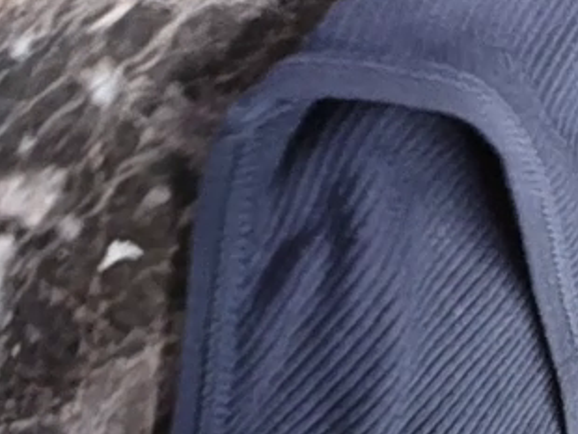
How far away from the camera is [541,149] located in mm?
103

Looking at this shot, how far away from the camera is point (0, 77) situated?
86 millimetres

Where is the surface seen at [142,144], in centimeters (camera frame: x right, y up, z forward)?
(-2.1, 1.1, 9.2)

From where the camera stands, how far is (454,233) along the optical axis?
0.10m

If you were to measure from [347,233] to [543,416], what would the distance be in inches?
1.97

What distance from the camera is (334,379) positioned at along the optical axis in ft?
0.31

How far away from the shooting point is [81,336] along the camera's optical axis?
0.296 ft

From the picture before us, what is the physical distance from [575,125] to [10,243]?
0.319 ft

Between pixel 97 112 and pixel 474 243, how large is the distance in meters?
0.06

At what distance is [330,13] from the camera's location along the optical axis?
0.09 meters

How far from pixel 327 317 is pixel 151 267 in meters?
0.03

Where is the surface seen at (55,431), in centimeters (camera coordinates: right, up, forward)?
(-3.5, -3.3, 9.0)

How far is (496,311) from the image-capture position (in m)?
0.10

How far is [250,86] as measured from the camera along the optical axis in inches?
3.76

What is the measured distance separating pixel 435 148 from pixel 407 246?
16 mm

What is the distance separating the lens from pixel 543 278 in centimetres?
10.1

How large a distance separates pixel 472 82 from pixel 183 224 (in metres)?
0.05

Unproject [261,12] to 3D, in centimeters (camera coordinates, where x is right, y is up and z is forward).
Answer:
(-0.4, 3.2, 9.6)
